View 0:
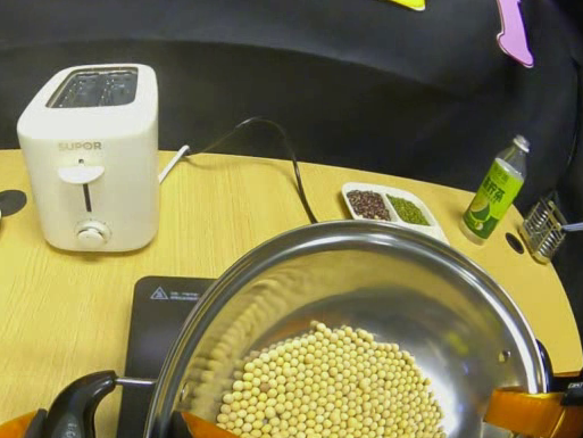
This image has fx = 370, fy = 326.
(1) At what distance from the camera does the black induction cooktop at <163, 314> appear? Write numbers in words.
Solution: two hundred fourteen millimetres
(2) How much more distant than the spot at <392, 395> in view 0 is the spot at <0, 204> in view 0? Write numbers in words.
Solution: one hundred seventeen millimetres
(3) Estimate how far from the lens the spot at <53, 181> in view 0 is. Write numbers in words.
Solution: two hundred fifty-one millimetres
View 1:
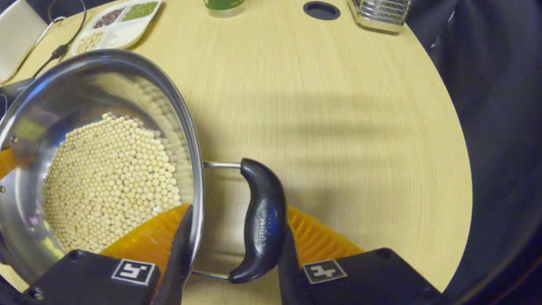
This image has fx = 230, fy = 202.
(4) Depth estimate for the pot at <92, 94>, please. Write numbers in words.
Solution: one hundred seventy-eight millimetres
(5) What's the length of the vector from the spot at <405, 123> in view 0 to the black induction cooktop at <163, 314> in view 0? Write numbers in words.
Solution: six hundred thirty millimetres
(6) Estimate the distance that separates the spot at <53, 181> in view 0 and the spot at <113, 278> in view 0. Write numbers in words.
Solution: one hundred seventeen millimetres
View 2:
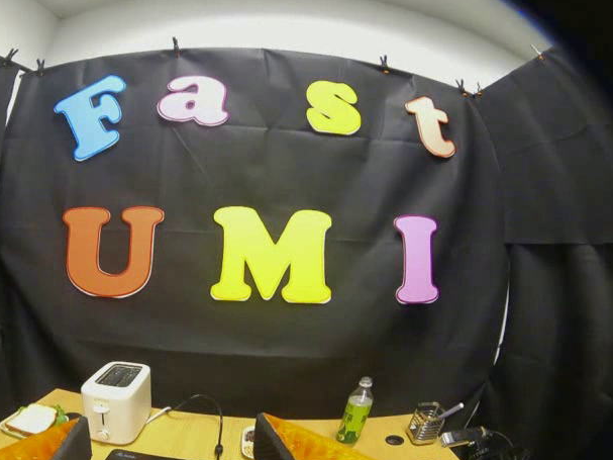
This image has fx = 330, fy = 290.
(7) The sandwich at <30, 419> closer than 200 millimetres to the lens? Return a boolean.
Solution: false
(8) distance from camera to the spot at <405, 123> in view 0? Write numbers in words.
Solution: six hundred seventy-nine millimetres
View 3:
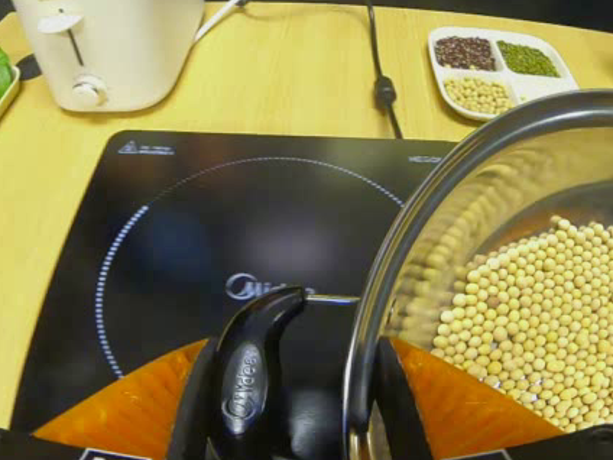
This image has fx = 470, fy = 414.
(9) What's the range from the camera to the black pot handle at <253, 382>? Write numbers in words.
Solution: one hundred twenty-nine millimetres
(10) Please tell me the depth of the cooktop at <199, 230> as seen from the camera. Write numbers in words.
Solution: two hundred thirty-two millimetres
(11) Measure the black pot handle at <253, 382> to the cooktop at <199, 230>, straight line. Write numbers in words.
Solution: one hundred twenty-one millimetres
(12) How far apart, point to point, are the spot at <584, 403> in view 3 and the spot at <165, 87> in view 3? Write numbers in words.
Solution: three hundred forty millimetres
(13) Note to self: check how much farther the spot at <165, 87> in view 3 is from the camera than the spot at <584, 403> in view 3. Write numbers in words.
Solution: one hundred fifty-three millimetres
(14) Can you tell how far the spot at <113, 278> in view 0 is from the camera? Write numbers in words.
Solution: three hundred one millimetres
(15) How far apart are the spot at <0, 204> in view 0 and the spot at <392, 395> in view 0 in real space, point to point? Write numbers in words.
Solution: four hundred fifty-eight millimetres
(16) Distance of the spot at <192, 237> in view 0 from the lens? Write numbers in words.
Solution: three hundred seventy-three millimetres
